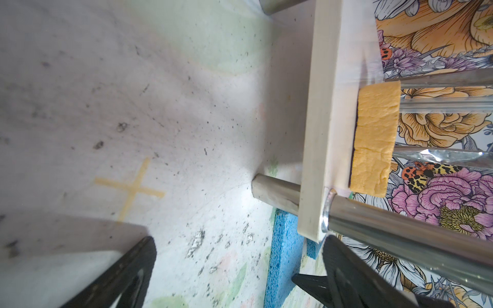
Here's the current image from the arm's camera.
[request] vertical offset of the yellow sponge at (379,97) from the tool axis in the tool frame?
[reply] Up 5.4 cm.
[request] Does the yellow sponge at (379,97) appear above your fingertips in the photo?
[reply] Yes.
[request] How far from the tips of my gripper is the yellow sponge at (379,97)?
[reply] About 17.8 cm.
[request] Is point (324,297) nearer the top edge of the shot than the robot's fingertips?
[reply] No.
